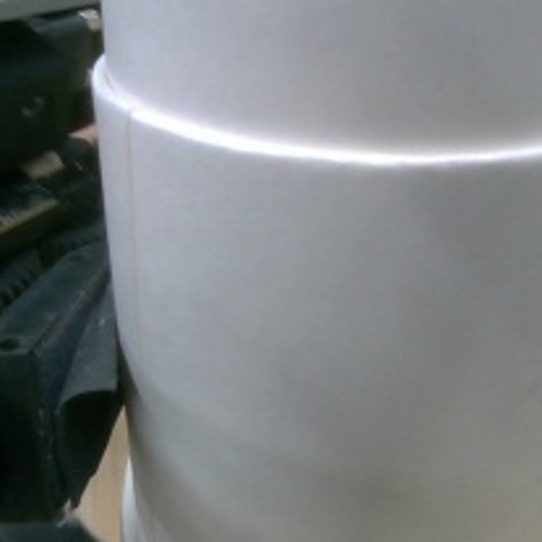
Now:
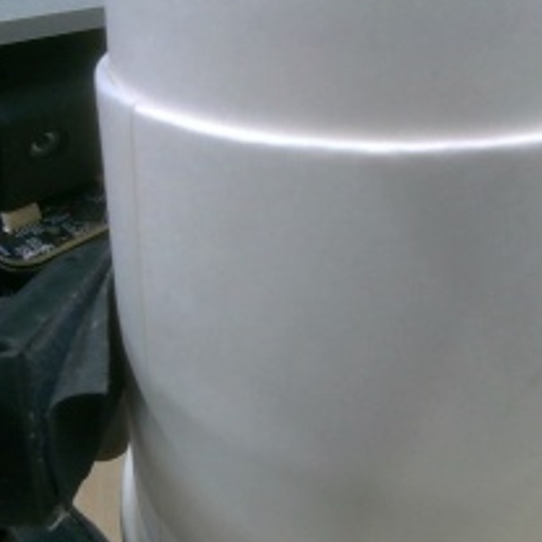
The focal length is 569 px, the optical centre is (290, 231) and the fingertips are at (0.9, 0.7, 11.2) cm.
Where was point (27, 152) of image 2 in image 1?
out of view
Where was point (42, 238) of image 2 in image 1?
out of view
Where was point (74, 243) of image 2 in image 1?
[1, 230]
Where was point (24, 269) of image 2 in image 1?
out of view
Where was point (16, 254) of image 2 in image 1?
out of view
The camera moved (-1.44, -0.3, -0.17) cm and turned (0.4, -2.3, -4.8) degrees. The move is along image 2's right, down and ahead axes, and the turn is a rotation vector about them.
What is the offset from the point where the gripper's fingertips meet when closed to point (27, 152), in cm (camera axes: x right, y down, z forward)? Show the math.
Match in image 1: out of view, so can't triangulate
Depth by eye ≈ 12.5 cm
Right of the camera = (x - centre x) * depth / focal length = (27 - 290) * 12.5 / 569 = -5.8 cm
Down from the camera = (y - centre y) * depth / focal length = (152 - 231) * 12.5 / 569 = -1.7 cm
Offset = (right, down, depth) - fingertips = (-5.8, -1.7, 12.5) - (0.9, 0.7, 11.2) = (-6.7, -2.4, 1.3) cm
If I closed now, would that point be between the fingertips? no
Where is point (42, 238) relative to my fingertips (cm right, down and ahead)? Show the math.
Match in image 1: out of view, so can't triangulate
Depth by eye ≈ 13.4 cm
Right of the camera = (x - centre x) * depth / focal length = (42 - 290) * 13.4 / 569 = -5.8 cm
Down from the camera = (y - centre y) * depth / focal length = (238 - 231) * 13.4 / 569 = 0.2 cm
Offset = (right, down, depth) - fingertips = (-5.8, 0.2, 13.4) - (0.9, 0.7, 11.2) = (-6.7, -0.5, 2.2) cm
If I closed now, would that point be between the fingertips? no
